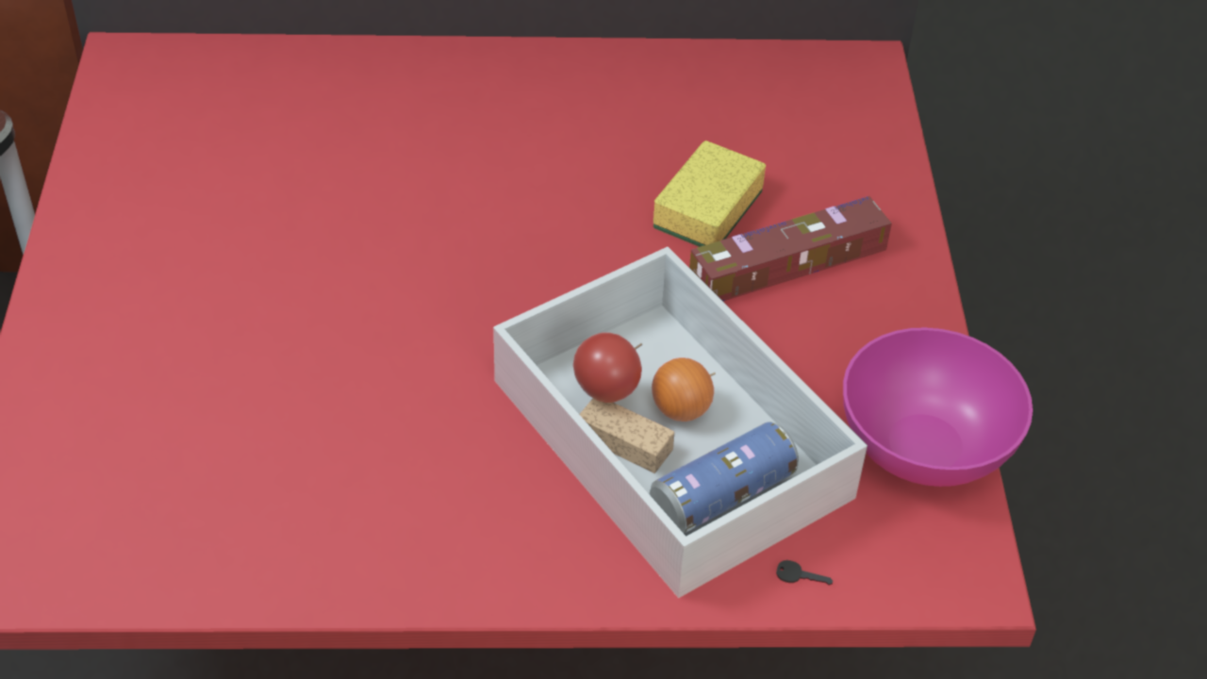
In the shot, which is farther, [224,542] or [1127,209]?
[1127,209]

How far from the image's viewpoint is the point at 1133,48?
3.12 metres

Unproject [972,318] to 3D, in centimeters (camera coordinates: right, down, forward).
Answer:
(56.0, -3.2, 264.8)

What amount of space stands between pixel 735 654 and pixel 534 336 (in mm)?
736

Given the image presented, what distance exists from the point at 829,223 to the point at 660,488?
1.310 ft

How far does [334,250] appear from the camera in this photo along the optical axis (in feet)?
5.88

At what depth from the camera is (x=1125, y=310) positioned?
2669mm

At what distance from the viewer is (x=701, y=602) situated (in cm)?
151.0

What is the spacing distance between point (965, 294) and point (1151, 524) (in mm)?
478

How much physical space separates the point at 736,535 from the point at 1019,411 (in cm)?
30.5

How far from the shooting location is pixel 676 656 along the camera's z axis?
2220 millimetres

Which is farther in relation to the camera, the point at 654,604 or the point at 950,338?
the point at 950,338

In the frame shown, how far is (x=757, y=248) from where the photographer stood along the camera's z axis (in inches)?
69.15

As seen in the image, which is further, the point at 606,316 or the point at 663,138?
the point at 663,138

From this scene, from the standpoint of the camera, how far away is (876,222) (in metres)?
1.79

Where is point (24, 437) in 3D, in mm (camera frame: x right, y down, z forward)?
(-535, 90, 1612)

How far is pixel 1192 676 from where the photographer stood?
2223 millimetres
